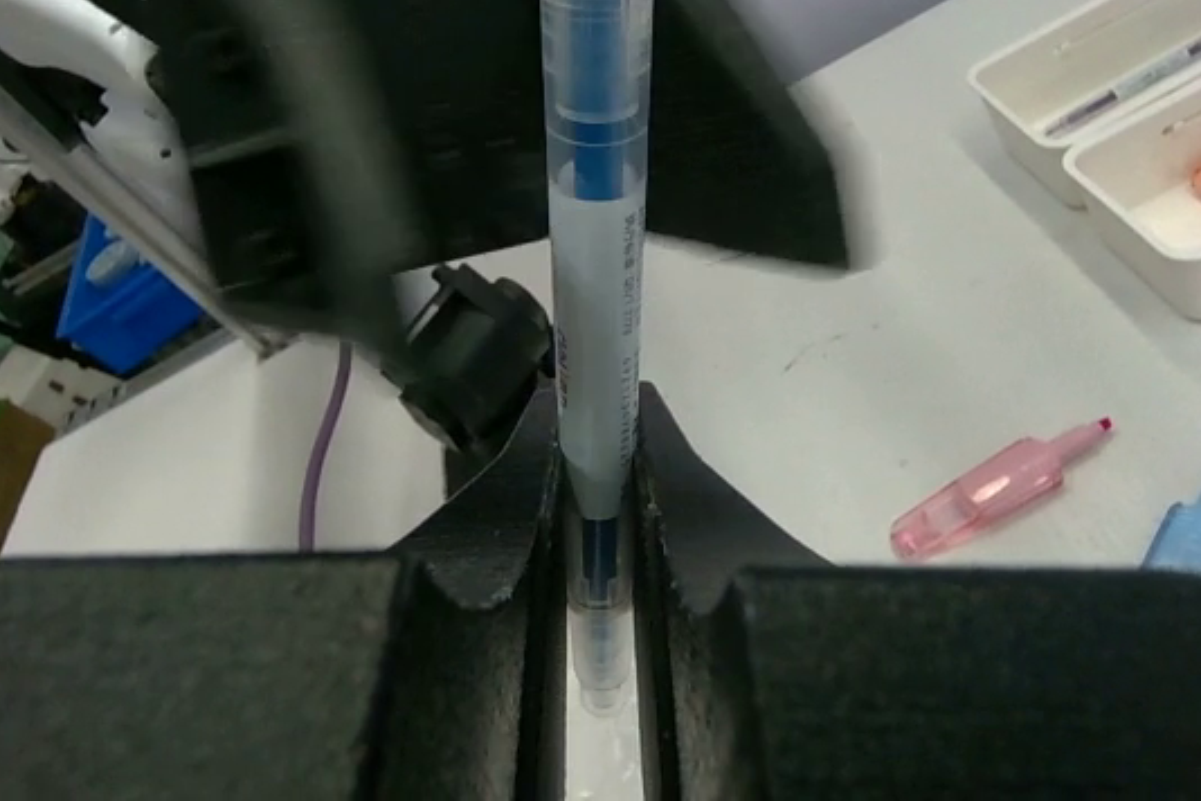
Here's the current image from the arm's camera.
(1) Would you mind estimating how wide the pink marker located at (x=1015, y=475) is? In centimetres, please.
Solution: 2.5 centimetres.
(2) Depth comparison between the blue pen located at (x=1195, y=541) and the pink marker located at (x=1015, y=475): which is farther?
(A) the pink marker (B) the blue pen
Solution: A
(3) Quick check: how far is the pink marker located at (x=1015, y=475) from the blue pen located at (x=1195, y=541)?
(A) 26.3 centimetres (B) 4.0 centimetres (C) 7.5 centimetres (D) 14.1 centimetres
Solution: C
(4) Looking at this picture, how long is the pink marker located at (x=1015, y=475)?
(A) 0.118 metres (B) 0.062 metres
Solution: A
